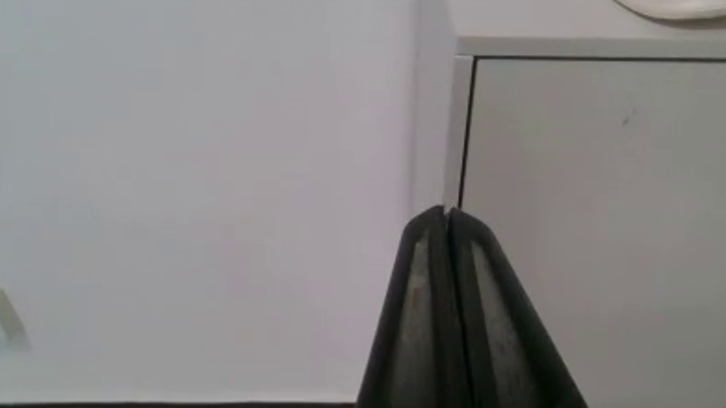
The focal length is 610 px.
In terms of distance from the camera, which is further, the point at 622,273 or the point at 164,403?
the point at 164,403

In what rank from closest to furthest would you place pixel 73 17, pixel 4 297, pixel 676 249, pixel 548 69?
pixel 548 69 < pixel 676 249 < pixel 73 17 < pixel 4 297

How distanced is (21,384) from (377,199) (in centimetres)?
48.1

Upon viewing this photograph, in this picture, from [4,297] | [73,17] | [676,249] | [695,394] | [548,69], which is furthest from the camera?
[4,297]

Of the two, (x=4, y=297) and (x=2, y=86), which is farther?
(x=4, y=297)

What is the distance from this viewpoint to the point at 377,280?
600mm

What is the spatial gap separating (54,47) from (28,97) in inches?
2.02

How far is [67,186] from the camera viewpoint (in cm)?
54.1

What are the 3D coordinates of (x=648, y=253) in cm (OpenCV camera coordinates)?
(14.4, 2.5, 29.4)

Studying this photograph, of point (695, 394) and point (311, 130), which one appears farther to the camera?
point (311, 130)

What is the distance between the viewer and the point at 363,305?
61.8cm

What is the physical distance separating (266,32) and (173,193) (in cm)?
17.1

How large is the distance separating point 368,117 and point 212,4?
0.142m

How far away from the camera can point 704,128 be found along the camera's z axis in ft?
0.832

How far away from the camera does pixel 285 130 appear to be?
507 mm

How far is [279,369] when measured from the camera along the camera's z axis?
2.237 feet

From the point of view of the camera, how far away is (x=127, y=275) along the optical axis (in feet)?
1.961

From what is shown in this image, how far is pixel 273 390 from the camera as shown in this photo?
0.702 metres

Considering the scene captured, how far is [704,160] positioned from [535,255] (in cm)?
8.6

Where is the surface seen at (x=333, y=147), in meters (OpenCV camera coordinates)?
(-0.024, -0.046, 0.514)

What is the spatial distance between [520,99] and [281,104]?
0.934ft

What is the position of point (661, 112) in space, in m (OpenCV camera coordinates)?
(0.125, -0.038, 0.249)

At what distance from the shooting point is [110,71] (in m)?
0.484
